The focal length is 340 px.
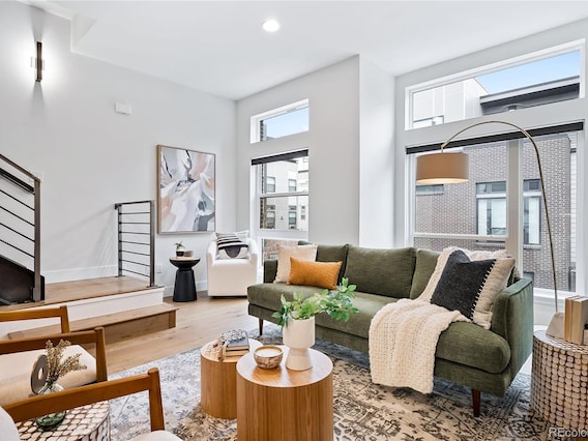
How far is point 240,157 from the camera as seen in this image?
18.2ft

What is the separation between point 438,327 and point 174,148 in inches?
161

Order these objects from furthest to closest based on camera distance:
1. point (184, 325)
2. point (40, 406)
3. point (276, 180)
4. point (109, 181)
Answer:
point (276, 180)
point (109, 181)
point (184, 325)
point (40, 406)

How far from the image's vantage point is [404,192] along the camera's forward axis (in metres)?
4.42

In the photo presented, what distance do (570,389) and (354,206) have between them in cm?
260

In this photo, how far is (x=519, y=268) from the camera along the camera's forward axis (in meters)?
3.61

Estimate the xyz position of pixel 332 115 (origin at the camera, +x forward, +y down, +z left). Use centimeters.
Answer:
(428, -132, -48)

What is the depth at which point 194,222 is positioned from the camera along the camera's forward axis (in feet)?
16.4

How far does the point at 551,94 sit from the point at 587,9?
0.72m

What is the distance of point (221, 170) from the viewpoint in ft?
17.7

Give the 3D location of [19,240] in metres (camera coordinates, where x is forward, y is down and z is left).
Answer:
(3.51, 0.21, 2.91)

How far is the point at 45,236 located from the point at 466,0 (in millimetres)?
4784

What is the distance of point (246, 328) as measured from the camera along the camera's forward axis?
3.43 m

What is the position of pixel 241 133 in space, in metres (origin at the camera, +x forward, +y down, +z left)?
(5.54, -1.43, 0.86)

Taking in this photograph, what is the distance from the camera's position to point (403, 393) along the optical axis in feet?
7.27

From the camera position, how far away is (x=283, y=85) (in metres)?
4.88

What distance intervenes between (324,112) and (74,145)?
3.05 meters

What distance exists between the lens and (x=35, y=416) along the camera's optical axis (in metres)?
1.00

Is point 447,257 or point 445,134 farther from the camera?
point 445,134

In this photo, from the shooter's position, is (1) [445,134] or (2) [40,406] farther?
(1) [445,134]

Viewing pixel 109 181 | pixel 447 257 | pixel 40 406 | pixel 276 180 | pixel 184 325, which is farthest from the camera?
pixel 276 180

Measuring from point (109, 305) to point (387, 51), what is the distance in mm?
4018

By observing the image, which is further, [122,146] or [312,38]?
[122,146]
